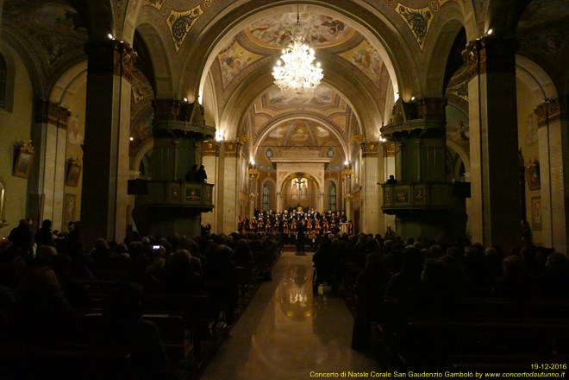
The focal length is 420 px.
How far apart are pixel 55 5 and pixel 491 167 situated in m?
12.3

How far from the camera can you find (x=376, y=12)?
1433 cm

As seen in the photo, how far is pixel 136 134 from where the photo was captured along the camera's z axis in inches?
894

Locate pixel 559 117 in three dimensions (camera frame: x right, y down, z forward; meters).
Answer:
(9.08, -2.40, 13.80)

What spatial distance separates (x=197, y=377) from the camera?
3.99 metres

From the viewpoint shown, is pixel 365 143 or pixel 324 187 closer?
pixel 365 143

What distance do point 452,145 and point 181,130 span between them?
14776mm

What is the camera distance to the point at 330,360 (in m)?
4.58

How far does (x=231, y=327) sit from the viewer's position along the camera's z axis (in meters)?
5.97

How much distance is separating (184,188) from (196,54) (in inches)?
190

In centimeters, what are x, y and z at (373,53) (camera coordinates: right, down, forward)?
(404, -615, 1898)

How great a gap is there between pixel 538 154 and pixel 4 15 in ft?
60.0

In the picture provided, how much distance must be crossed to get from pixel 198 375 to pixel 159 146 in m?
11.5

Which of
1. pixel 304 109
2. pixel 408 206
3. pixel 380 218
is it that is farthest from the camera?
pixel 304 109

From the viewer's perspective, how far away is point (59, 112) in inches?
592

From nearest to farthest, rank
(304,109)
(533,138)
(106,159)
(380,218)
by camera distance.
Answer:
(106,159), (533,138), (380,218), (304,109)

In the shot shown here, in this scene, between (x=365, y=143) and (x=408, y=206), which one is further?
(x=365, y=143)

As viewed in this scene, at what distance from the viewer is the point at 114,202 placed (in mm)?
9133

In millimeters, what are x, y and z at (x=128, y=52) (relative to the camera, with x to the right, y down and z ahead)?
(-3576, -3160, 9625)

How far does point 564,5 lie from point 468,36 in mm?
4608

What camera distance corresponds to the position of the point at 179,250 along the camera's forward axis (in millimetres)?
4680

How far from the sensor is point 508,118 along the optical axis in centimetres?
877

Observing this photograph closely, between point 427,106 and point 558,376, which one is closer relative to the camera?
point 558,376
